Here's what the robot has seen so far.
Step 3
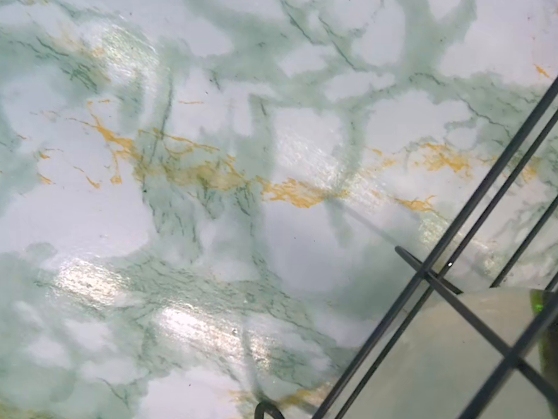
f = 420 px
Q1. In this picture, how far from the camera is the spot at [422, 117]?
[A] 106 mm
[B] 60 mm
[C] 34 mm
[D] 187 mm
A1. [D]

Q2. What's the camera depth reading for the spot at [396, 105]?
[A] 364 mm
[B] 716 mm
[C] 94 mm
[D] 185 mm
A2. [D]

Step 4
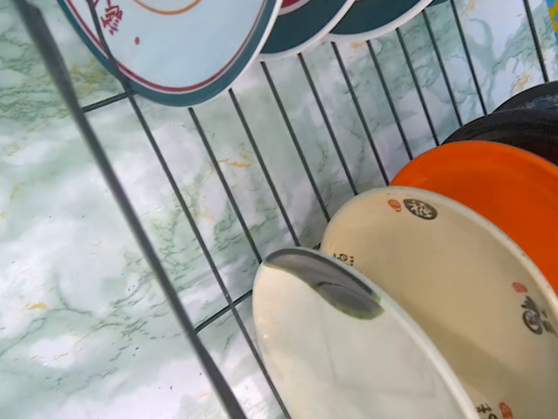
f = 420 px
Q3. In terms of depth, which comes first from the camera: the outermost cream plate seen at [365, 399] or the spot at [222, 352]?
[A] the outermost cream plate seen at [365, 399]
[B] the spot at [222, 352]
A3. [A]

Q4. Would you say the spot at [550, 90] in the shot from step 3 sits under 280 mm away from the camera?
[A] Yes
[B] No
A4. [A]

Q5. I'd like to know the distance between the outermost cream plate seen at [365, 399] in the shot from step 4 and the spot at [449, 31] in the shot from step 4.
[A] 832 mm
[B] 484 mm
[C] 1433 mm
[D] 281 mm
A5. [D]

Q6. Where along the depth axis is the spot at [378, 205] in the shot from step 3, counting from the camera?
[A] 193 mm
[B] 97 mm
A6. [A]

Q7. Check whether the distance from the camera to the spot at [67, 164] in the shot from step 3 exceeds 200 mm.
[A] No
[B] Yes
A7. [A]

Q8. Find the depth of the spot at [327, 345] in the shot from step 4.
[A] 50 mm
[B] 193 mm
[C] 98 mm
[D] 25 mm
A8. [B]

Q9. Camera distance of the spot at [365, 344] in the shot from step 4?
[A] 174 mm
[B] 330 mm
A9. [A]

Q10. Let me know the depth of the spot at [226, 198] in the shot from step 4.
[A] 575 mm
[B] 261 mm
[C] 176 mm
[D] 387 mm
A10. [B]

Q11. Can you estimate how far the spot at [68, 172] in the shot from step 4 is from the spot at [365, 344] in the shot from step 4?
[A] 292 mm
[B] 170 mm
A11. [B]

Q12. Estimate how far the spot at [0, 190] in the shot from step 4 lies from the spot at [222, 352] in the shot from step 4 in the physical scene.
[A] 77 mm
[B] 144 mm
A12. [B]

